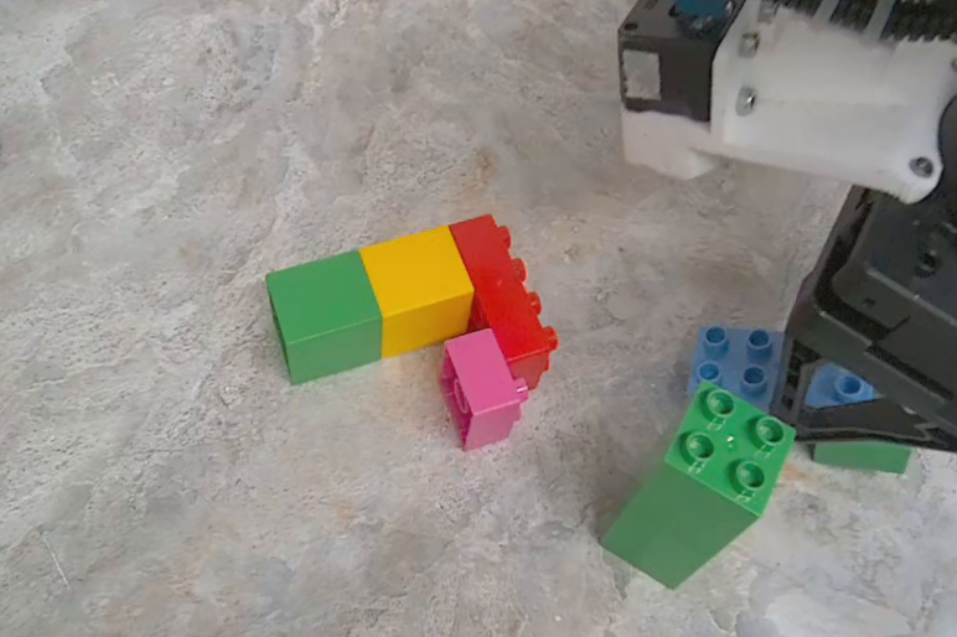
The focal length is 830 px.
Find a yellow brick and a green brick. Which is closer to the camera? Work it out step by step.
Yellow brick: at (418, 269), depth ≈ 32.2 cm
Green brick: at (707, 491), depth ≈ 24.4 cm
Comparison: 24.4 < 32.2
Closer to the camera: green brick
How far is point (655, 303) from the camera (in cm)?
35.0
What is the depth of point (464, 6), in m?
0.42
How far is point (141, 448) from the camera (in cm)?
31.8
